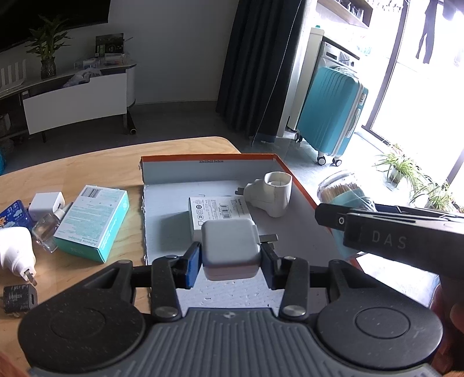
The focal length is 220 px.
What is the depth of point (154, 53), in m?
1.09
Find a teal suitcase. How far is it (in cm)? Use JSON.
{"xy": [335, 98], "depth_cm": 102.8}
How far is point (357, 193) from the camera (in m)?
0.14
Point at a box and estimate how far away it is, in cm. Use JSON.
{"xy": [87, 230], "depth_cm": 19.2}
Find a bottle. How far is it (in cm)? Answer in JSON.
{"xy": [50, 220], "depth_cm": 19.1}
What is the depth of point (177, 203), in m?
0.28
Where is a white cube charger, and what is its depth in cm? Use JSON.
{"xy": [231, 255], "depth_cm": 12.4}
